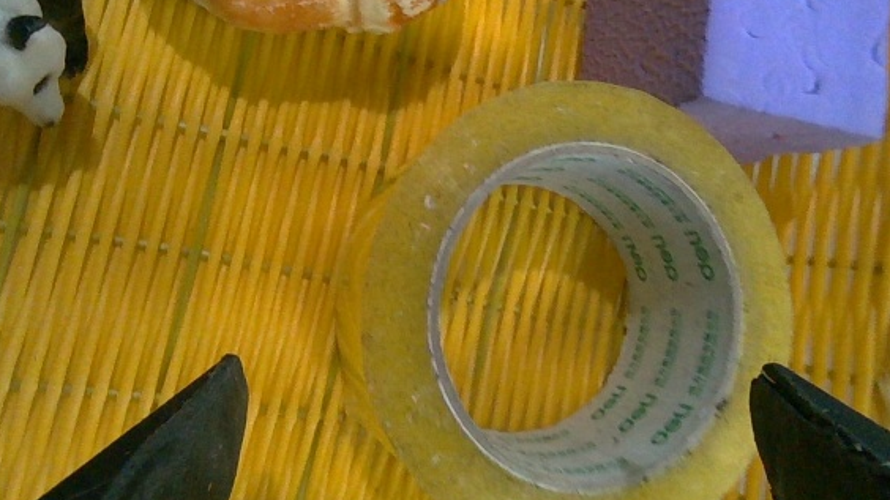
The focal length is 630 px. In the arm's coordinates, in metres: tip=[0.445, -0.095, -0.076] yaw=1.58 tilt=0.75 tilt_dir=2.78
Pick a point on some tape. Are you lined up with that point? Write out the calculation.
Tape: at (390, 336)
Spot straight below the gripper: (423, 376)
Error right in the image ≈ -0.007 m
Error up in the image ≈ 0.008 m
Image right, in the arm's axes = (cos(yaw), sin(yaw)) = (cos(1.58), sin(1.58)) = (-0.009, 1.000)
Image up, in the arm's axes = (-sin(yaw), cos(yaw)) = (-1.000, -0.009)
Move = error right × image right + error up × image up = -0.007 × (-0.009, 1.000) + 0.008 × (-1.000, -0.009) = (-0.008, -0.007) m
New position = tip + move = (0.445, -0.095) + (-0.008, -0.007) = (0.437, -0.102) m
Distance to move = √((-0.008)² + (-0.007)²) = 0.011 m
Lined up (within 0.02 m)? 0.011 < 0.02, so yes
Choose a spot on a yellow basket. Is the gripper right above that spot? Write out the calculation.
Yellow basket: at (122, 273)
Spot straight below the gripper: (423, 376)
Error right in the image ≈ -0.066 m
Error up in the image ≈ 0.024 m
Image right, in the arm's axes = (cos(yaw), sin(yaw)) = (cos(1.58), sin(1.58)) = (-0.009, 1.000)
Image up, in the arm's axes = (-sin(yaw), cos(yaw)) = (-1.000, -0.009)
Move = error right × image right + error up × image up = -0.066 × (-0.009, 1.000) + 0.024 × (-1.000, -0.009) = (-0.023, -0.066) m
New position = tip + move = (0.445, -0.095) + (-0.023, -0.066) = (0.422, -0.161) m
Distance to move = √((-0.023)² + (-0.066)²) = 0.070 m
Lined up (within 0.02 m)? 0.070 ≥ 0.02, so no
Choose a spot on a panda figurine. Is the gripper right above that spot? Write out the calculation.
Panda figurine: at (3, 13)
Spot straight below the gripper: (423, 376)
Error right in the image ≈ -0.087 m
Error up in the image ≈ 0.071 m
Image right, in the arm's axes = (cos(yaw), sin(yaw)) = (cos(1.58), sin(1.58)) = (-0.009, 1.000)
Image up, in the arm's axes = (-sin(yaw), cos(yaw)) = (-1.000, -0.009)
Move = error right × image right + error up × image up = -0.087 × (-0.009, 1.000) + 0.071 × (-1.000, -0.009) = (-0.070, -0.088) m
New position = tip + move = (0.445, -0.095) + (-0.070, -0.088) = (0.375, -0.183) m
Distance to move = √((-0.070)² + (-0.088)²) = 0.112 m
Lined up (within 0.02 m)? 0.112 ≥ 0.02, so no
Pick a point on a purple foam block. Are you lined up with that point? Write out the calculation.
Purple foam block: at (769, 13)
Spot straight below the gripper: (423, 376)
Error right in the image ≈ 0.080 m
Error up in the image ≈ 0.087 m
Image right, in the arm's axes = (cos(yaw), sin(yaw)) = (cos(1.58), sin(1.58)) = (-0.009, 1.000)
Image up, in the arm's axes = (-sin(yaw), cos(yaw)) = (-1.000, -0.009)
Move = error right × image right + error up × image up = 0.080 × (-0.009, 1.000) + 0.087 × (-1.000, -0.009) = (-0.088, 0.079) m
New position = tip + move = (0.445, -0.095) + (-0.088, 0.079) = (0.357, -0.016) m
Distance to move = √((-0.088)² + 0.079²) = 0.118 m
Lined up (within 0.02 m)? 0.118 ≥ 0.02, so no
